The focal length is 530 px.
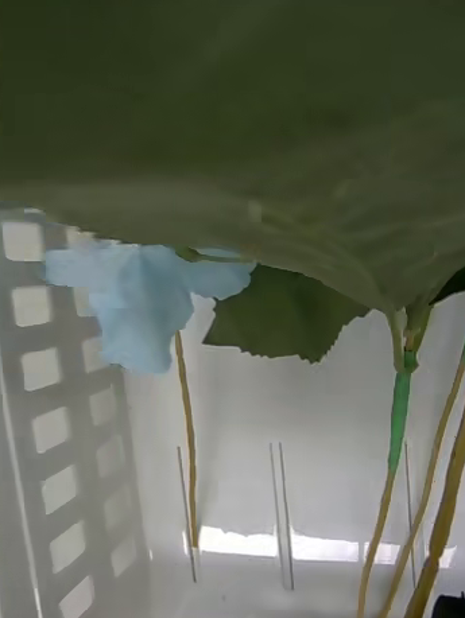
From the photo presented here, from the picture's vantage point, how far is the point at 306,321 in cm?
19.4

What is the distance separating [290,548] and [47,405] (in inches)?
5.35

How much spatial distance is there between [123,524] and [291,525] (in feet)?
0.27

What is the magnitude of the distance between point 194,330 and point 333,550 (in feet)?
0.41

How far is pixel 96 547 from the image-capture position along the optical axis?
0.749ft

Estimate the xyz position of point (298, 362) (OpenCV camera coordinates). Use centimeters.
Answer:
(3.0, 2.5, 24.4)

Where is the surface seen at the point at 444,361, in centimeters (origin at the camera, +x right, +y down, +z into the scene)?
(9.0, 2.3, 23.0)

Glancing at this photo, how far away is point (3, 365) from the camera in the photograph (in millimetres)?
187

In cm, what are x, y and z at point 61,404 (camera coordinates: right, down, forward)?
(-7.2, 4.1, 21.7)

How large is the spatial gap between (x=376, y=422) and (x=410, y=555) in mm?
64

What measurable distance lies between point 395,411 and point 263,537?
0.294 feet

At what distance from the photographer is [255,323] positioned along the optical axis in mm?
190

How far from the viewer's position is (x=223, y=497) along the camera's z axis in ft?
0.84

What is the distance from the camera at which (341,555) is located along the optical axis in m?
0.24

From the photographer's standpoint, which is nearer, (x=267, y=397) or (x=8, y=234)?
(x=8, y=234)

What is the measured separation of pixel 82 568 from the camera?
21.7 centimetres

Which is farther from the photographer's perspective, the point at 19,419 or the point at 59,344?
the point at 59,344

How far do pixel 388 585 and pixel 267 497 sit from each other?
6.8cm

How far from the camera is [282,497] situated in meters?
0.25

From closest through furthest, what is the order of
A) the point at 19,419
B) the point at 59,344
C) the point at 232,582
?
the point at 19,419
the point at 59,344
the point at 232,582

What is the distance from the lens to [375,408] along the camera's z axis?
0.24m

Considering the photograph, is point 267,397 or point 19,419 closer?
point 19,419

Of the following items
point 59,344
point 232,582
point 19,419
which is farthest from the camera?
point 232,582
